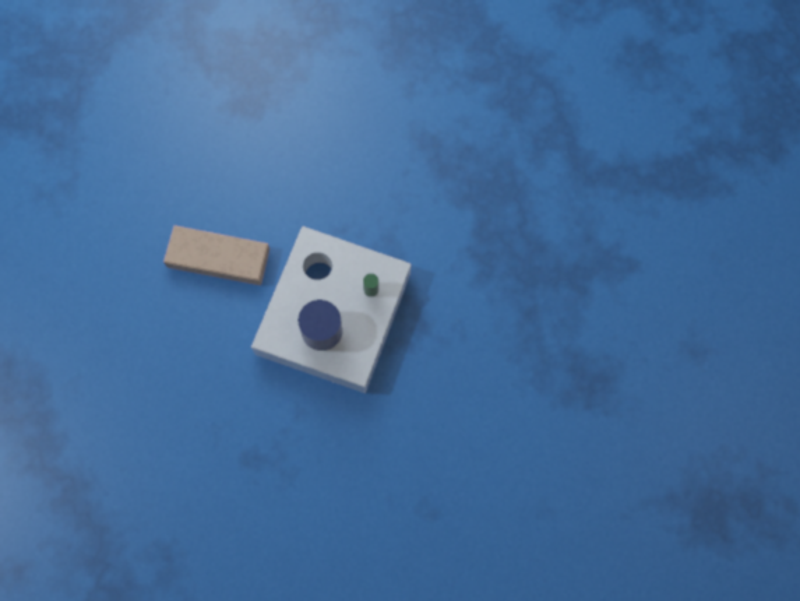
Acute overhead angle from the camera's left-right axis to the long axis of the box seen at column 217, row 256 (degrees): 11
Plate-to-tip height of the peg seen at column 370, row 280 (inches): 0.6
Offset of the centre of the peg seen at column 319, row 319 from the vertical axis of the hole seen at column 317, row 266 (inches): 1.5
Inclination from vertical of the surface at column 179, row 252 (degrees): 90
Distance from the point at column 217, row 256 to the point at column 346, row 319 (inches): 3.3
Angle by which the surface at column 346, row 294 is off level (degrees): 0
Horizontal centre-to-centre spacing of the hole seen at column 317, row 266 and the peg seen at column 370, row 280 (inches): 1.3
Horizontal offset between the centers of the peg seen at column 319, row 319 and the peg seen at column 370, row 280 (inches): 1.4
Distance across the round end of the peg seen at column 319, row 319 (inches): 0.9
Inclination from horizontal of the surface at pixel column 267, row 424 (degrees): 0
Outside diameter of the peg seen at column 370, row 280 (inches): 0.3
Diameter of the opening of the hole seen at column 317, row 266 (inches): 0.7
